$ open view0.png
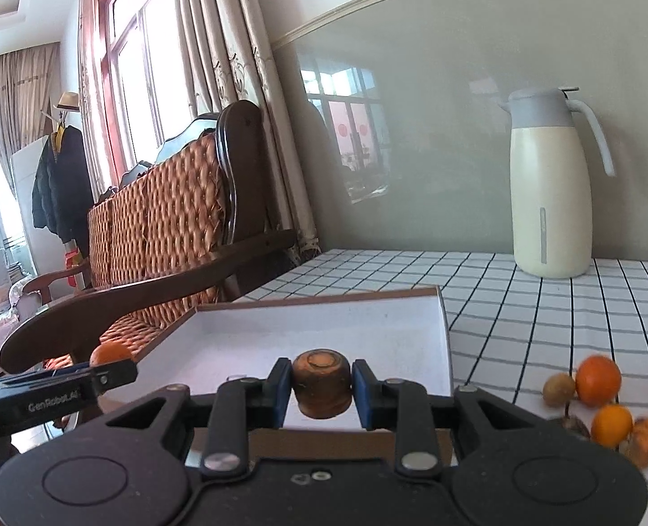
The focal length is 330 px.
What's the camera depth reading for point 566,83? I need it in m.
It's about 0.394 m away.
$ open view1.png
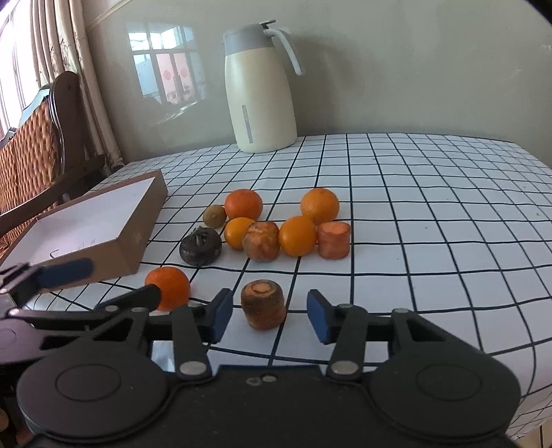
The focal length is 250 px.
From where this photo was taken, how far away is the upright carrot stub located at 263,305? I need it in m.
Maybe 0.162 m.
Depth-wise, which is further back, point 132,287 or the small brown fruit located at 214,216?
The small brown fruit located at 214,216 lies farther out.
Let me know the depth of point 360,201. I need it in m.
It's roughly 0.291 m from the lens.
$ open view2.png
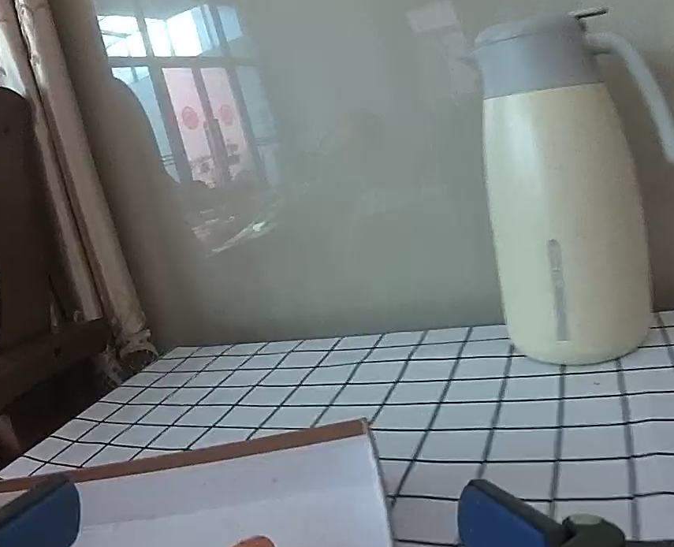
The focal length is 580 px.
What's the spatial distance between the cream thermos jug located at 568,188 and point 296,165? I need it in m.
About 0.320 m.
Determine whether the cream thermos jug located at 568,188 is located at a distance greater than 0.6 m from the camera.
no
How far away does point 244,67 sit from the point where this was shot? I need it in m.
Roughly 0.637 m.
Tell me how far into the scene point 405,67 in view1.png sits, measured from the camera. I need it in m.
Maybe 0.430 m.
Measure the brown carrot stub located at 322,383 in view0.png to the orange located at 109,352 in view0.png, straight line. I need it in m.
My estimate is 0.187 m.
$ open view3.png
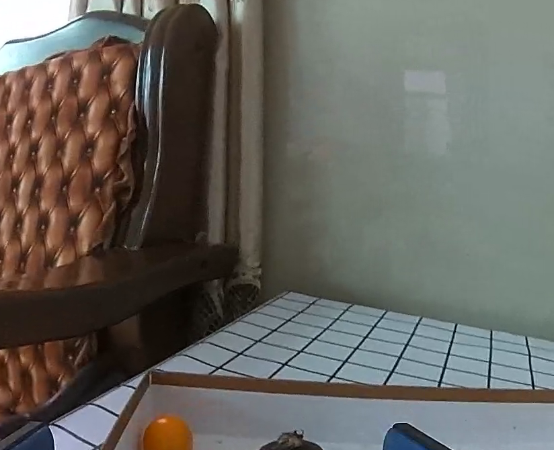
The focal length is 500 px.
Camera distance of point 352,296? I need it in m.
Its depth is about 0.703 m.
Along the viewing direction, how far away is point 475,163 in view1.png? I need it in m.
Depth: 0.327 m.
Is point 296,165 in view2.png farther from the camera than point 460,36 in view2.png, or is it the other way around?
Point 296,165 in view2.png sits farther back.
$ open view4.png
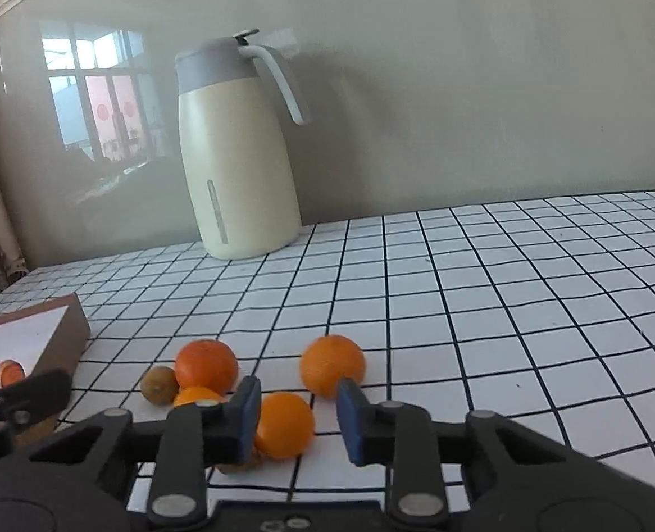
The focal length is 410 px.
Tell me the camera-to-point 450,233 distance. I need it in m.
The camera is 0.475 m from point 450,233.
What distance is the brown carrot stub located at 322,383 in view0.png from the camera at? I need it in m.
The camera is 0.120 m from the brown carrot stub located at 322,383 in view0.png.
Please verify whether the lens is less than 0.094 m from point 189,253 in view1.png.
no
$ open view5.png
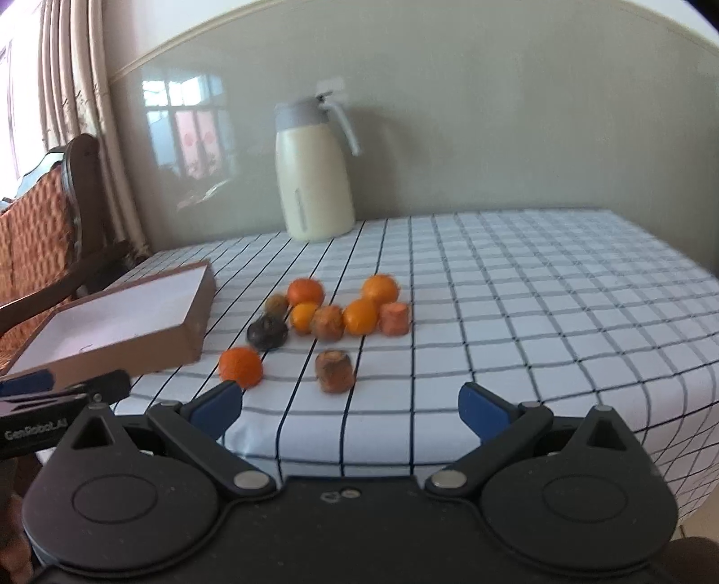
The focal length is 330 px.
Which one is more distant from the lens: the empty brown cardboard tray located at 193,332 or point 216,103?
Farther: point 216,103
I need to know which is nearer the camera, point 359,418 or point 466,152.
Point 359,418 is closer.
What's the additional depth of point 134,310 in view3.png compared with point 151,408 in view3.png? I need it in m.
Just about 0.186 m.
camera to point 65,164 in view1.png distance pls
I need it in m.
I'd estimate 0.590 m.
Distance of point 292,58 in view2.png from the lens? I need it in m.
0.614 m, roughly.
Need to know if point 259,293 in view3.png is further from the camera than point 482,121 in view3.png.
yes
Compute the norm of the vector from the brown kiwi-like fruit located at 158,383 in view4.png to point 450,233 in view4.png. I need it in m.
About 0.356 m.
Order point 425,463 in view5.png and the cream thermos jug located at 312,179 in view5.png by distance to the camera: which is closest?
I'd say point 425,463 in view5.png.
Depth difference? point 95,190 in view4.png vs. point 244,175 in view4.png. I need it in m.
Point 95,190 in view4.png sits 0.173 m further back.
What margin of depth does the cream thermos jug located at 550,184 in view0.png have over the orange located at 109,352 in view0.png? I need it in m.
Looks like 0.161 m.
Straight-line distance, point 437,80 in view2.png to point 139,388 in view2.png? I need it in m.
Straight line: 0.456 m.
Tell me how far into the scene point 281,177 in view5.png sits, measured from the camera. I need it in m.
About 0.582 m.
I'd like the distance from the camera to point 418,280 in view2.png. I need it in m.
0.626 m.
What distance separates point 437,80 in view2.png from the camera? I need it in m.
Looks like 0.565 m.
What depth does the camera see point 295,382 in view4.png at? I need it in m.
0.271 m, roughly.
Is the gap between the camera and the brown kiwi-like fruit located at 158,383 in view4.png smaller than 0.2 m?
no
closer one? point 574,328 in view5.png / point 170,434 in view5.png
The nearer one is point 170,434 in view5.png.
